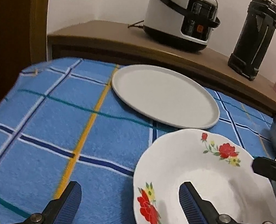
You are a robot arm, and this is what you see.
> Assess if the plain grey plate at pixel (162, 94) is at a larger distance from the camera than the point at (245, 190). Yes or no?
yes
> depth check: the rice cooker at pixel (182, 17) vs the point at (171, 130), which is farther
the rice cooker at pixel (182, 17)
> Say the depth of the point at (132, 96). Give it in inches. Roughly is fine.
10 inches
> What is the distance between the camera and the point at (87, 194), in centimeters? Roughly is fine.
13 centimeters
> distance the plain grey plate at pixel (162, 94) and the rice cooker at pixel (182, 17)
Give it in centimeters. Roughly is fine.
25 centimeters
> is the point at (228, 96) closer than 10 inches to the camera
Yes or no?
no
